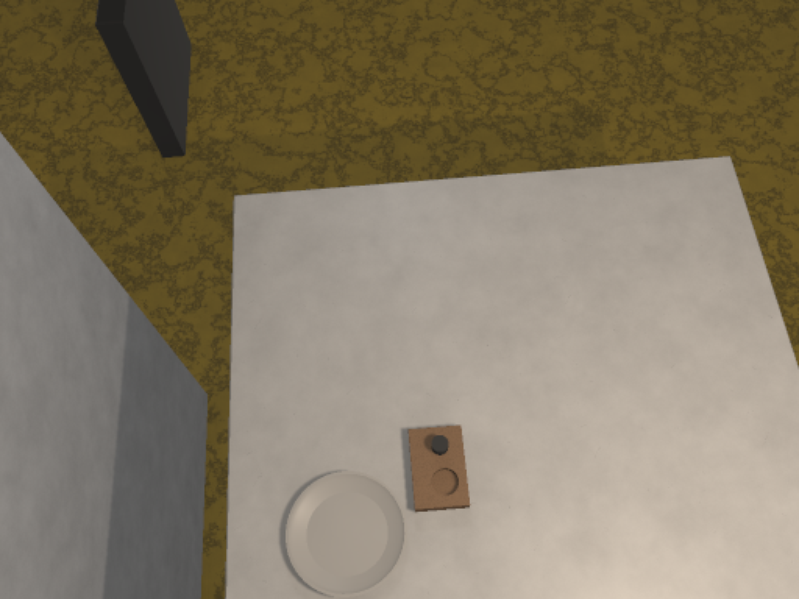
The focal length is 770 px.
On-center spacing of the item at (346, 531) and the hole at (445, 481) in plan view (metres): 0.128
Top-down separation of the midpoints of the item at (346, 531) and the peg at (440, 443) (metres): 0.146
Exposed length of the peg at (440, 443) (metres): 0.015
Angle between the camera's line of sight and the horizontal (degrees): 64
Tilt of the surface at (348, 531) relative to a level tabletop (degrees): 0
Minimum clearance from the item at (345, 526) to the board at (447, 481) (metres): 0.012
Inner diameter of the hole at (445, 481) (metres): 0.032
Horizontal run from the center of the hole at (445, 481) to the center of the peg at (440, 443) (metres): 0.042
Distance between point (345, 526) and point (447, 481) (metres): 0.130
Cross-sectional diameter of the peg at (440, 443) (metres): 0.021
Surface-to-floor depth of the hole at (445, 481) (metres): 0.009
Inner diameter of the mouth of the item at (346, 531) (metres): 0.134
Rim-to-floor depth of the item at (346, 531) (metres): 0.009
